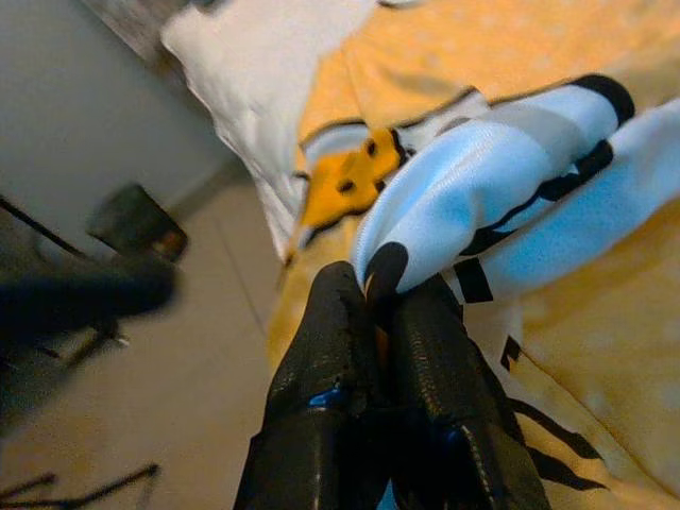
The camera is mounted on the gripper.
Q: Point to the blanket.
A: x=478, y=182
